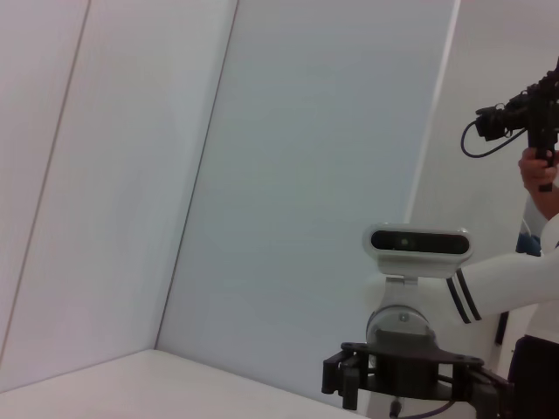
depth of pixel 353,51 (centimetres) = 93.6
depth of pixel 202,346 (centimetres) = 97.6
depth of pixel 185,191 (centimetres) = 96.8
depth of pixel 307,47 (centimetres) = 95.4
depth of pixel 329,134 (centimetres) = 93.8
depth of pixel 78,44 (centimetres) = 61.6
